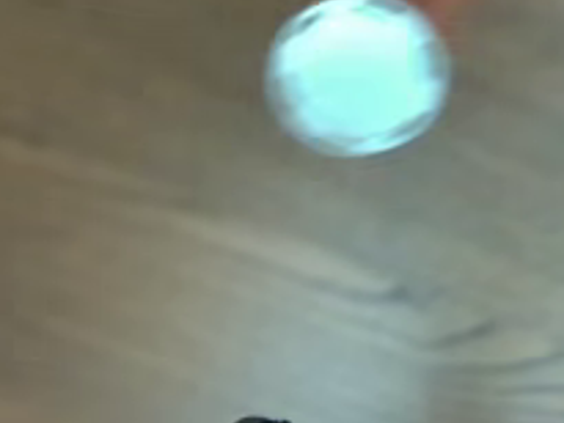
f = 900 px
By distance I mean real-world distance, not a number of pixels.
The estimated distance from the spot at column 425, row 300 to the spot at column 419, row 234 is 2.9 cm.
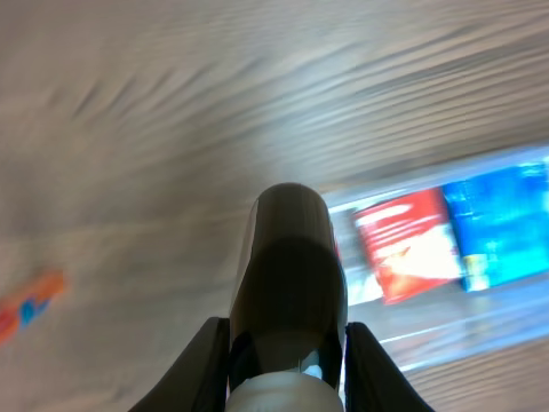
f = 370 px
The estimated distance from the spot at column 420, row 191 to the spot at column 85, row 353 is 34.2 cm.
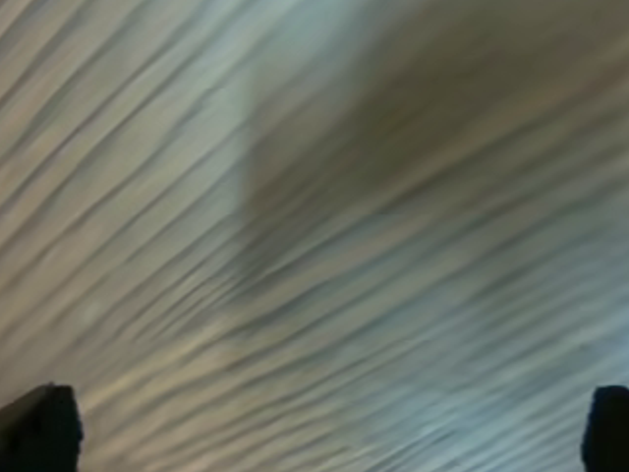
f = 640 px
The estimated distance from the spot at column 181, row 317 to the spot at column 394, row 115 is 9.0 cm.
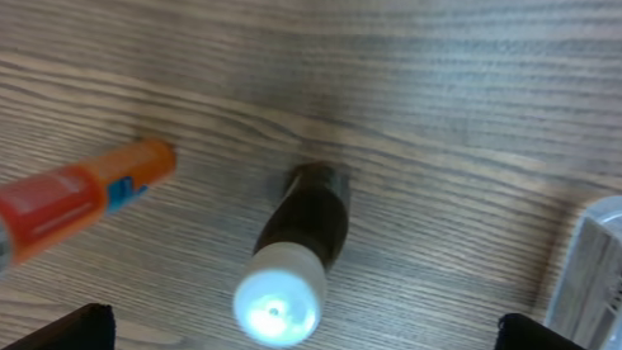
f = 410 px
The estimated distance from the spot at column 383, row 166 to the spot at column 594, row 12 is 12.3 cm.
